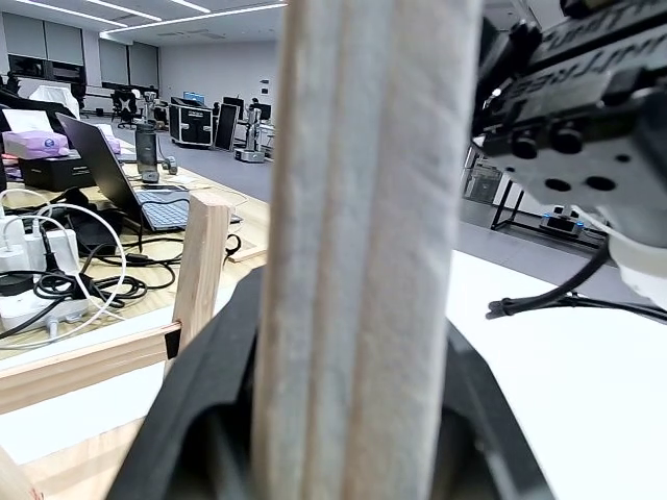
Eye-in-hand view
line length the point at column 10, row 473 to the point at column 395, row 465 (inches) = 10
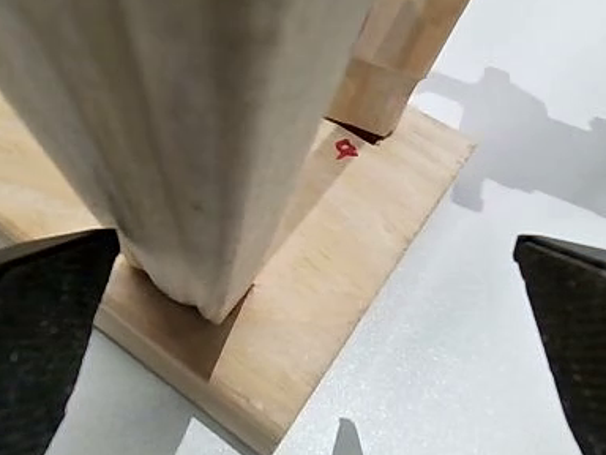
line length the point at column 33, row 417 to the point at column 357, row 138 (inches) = 6
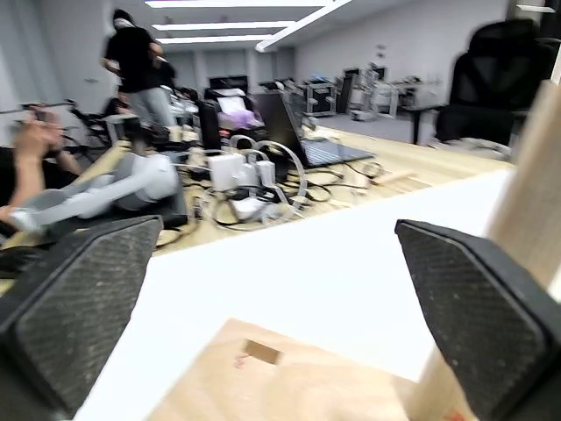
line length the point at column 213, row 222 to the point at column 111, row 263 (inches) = 19
